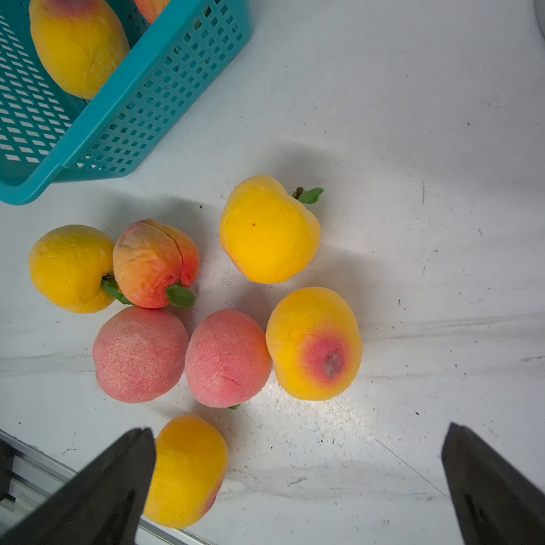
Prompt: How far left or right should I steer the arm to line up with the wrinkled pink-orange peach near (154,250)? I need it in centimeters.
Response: Left: 11.6 centimeters.

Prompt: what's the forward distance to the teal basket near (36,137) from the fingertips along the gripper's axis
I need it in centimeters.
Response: Approx. 23.2 centimeters.

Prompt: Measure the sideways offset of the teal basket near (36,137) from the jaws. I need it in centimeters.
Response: Left: 23.6 centimeters.

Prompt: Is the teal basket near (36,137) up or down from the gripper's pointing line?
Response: Up.

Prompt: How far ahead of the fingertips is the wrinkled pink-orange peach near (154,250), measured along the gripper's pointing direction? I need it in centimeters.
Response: Approx. 16.5 centimeters.

